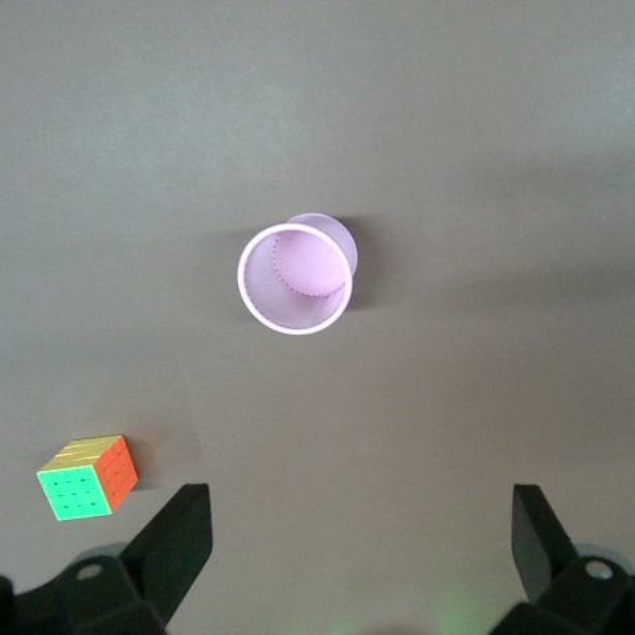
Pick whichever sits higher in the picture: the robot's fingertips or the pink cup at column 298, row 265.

the pink cup at column 298, row 265

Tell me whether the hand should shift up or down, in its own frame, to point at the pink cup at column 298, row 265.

up

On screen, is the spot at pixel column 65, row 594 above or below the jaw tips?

below

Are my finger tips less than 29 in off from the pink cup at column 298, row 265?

yes

